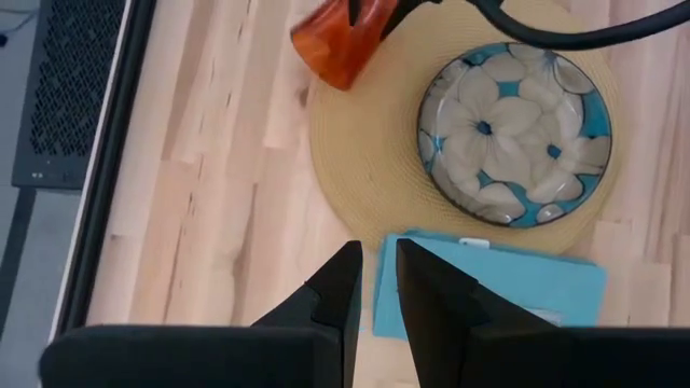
Along the camera's viewing axis, the surface at (263, 203) is 426 millimetres out.
Along the camera's viewing axis, the surface at (463, 42) is 433 millimetres out.
Along the camera's viewing axis, the surface at (168, 295) is 421 millimetres out.
Along the camera's viewing axis, the surface at (25, 212) is 1293 millimetres out.
Along the camera's viewing axis, the surface at (174, 79) is 453 millimetres out.
Along the camera's viewing axis, the surface at (174, 121) is 447 millimetres out.
The distance from the camera to the surface at (594, 163) is 383 millimetres.
